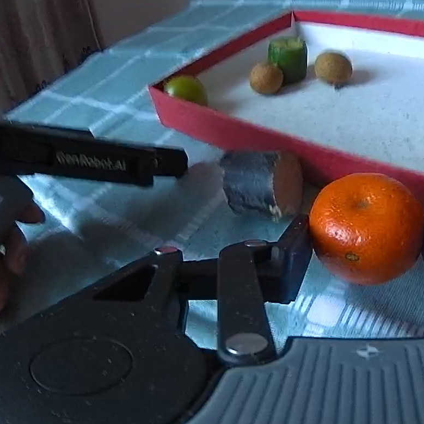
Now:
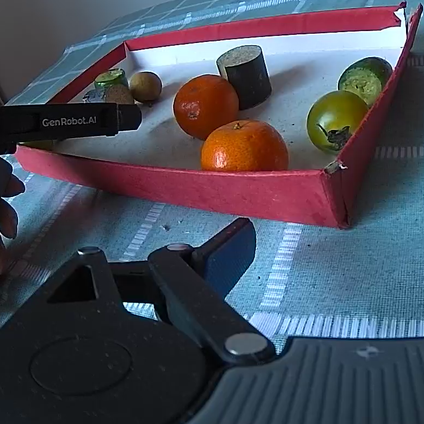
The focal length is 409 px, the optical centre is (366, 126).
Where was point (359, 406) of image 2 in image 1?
on the gripper
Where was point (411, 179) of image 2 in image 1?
out of view
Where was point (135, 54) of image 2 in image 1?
[301, 26]
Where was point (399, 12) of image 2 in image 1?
out of view
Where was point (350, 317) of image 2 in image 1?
out of view
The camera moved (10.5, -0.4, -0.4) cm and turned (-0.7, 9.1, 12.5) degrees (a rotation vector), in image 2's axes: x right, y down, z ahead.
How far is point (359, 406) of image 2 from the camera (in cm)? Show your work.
In image 1: it moves with the camera, so can't triangulate
Depth ≈ 4.3 cm
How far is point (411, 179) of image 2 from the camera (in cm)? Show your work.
In image 1: out of view, so can't triangulate
Depth ≈ 20.0 cm
